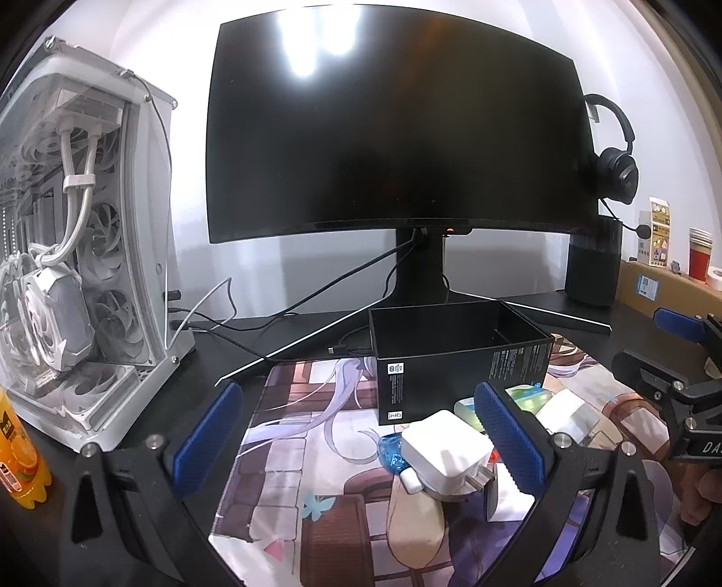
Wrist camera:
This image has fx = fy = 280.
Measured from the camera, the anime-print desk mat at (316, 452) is 20.7 cm away.
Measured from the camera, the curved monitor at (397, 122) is 28.2 cm away.
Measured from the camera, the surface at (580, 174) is 30.6 cm away.
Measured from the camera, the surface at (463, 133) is 28.9 cm away.
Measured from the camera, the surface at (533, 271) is 69.9 cm away.
